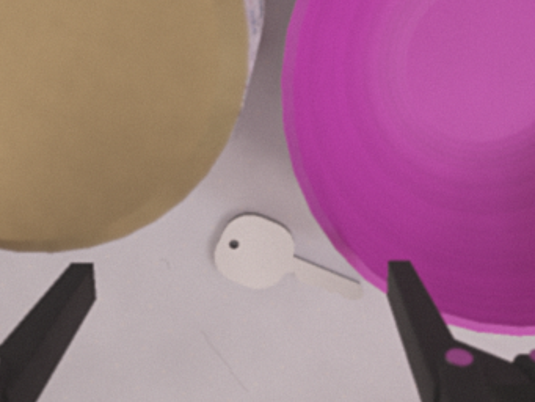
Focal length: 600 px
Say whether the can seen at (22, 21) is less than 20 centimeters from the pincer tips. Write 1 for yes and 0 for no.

1

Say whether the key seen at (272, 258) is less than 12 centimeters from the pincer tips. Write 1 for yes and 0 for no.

1

